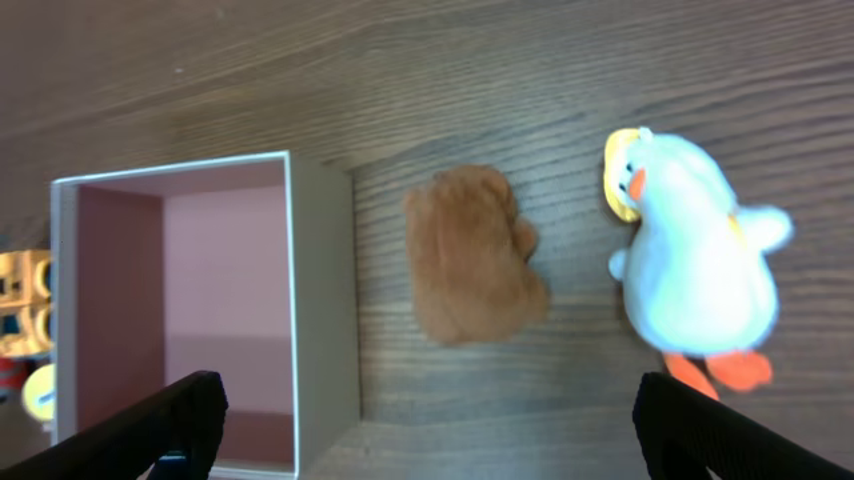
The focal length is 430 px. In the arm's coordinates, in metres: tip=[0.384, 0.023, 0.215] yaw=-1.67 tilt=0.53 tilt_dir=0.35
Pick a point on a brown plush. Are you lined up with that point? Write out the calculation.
Brown plush: pixel (478, 292)
Where the gripper would land: (492, 312)
Gap right in the picture ≈ -0.008 m
Gap up in the picture ≈ 0.011 m
Picture right, in the arm's axes = (cos(yaw), sin(yaw)) = (cos(-1.67), sin(-1.67)) = (-0.099, -0.995)
Picture up, in the arm's axes = (-sin(yaw), cos(yaw)) = (0.995, -0.099)
Move = gap right * picture right + gap up * picture up = -0.008 * (-0.099, -0.995) + 0.011 * (0.995, -0.099) = (0.012, 0.007) m
New position = tip + move = (0.384, 0.023) + (0.012, 0.007) = (0.396, 0.030) m
Length of the move = sqrt(0.012^2 + 0.007^2) = 0.014 m
Lined up (within 0.02 m)? 0.014 < 0.02, so yes
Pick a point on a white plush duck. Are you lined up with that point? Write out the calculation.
White plush duck: pixel (691, 272)
Where the gripper would land: (492, 312)
Gap right in the picture ≈ 0.098 m
Gap up in the picture ≈ 0.023 m
Picture right, in the arm's axes = (cos(yaw), sin(yaw)) = (cos(-1.67), sin(-1.67)) = (-0.099, -0.995)
Picture up, in the arm's axes = (-sin(yaw), cos(yaw)) = (0.995, -0.099)
Move = gap right * picture right + gap up * picture up = 0.098 * (-0.099, -0.995) + 0.023 * (0.995, -0.099) = (0.013, -0.100) m
New position = tip + move = (0.384, 0.023) + (0.013, -0.100) = (0.397, -0.077) m
Length of the move = sqrt(0.013^2 + (-0.100)^2) = 0.101 m
Lined up (within 0.02 m)? 0.101 >= 0.02, so no
